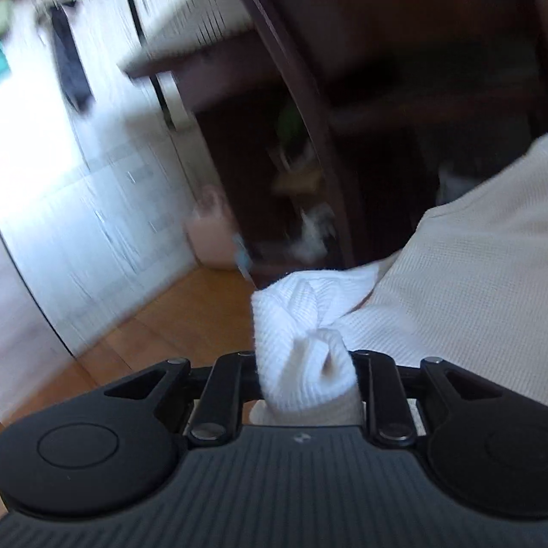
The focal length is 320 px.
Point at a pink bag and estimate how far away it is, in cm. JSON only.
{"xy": [211, 228], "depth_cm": 105.9}
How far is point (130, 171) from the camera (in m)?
1.011
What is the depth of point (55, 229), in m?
0.822
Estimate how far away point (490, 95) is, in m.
0.280
